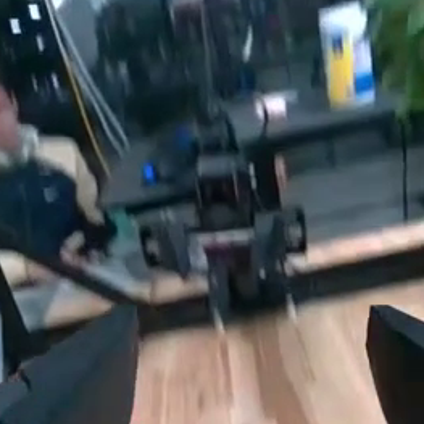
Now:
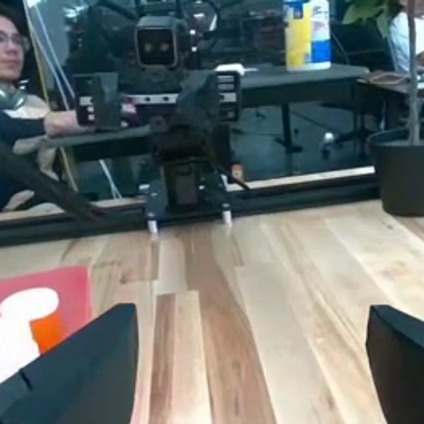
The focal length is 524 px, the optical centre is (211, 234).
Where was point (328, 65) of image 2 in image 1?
[371, 97]
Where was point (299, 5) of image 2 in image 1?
[337, 39]
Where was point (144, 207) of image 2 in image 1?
[207, 298]
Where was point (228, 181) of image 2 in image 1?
[287, 256]
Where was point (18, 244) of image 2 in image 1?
hidden
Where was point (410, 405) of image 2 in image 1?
on the gripper
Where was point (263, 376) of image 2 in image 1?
out of view
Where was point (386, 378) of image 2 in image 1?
on the gripper
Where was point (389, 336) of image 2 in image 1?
on the gripper
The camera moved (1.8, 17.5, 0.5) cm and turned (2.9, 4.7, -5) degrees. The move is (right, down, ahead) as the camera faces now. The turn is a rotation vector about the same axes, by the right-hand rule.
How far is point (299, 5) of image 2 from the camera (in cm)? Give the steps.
Same point in image 1: (337, 39)
Lens distortion: small
Without the rotation = (337, 39) rotated by (-2.9, -4.7, 5) degrees = (305, 81)
Parallax in y = 81 - 5 = 76 px
Pixels from centre = 81 - 234 = -153 px
Depth = (focal length × move down - pixels from centre × move ahead) / parallax = (524 × 17.5 - (-153) × 0.5) / 76 = (9170 - (-76.5)) / 76 = 9246.5 / 76 = 121.7 cm
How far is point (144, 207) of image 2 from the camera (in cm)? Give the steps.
Same point in image 1: (207, 298)
Lens distortion: small
Without the rotation = (207, 298) rotated by (-2.9, -4.7, 5) degrees = (157, 323)
Parallax in y = 323 - 207 = 116 px
Pixels from centre = 323 - 234 = 89 px
Depth = (focal length × move down - pixels from centre × move ahead) / parallax = (524 × 17.5 - 89 × 0.5) / 116 = (9170 - 44.5) / 116 = 9125.5 / 116 = 78.7 cm
